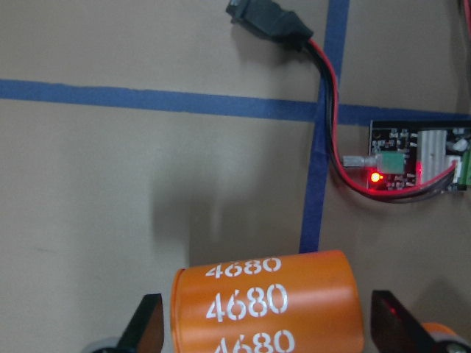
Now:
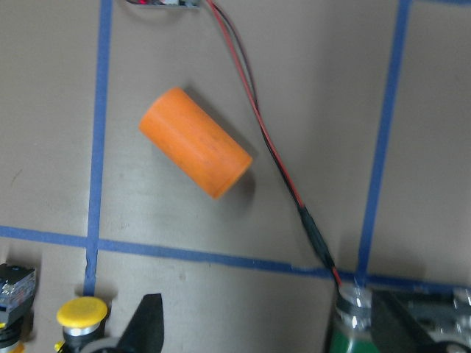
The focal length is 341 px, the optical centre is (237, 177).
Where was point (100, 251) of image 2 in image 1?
out of view
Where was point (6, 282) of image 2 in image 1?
out of view
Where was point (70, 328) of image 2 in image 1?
out of view
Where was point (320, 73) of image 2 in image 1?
out of view
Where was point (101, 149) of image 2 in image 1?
out of view
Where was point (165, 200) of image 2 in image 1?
out of view
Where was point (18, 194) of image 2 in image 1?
out of view
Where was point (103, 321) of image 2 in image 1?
out of view
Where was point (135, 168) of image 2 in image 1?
out of view
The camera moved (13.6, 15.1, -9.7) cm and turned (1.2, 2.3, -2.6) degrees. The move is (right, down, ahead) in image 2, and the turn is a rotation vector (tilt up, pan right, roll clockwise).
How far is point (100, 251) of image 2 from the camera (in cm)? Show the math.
In image 1: out of view, so can't triangulate
Estimated depth ≈ 30.2 cm
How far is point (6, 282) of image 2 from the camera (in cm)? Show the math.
In image 1: out of view, so can't triangulate
Estimated depth ≈ 27.3 cm
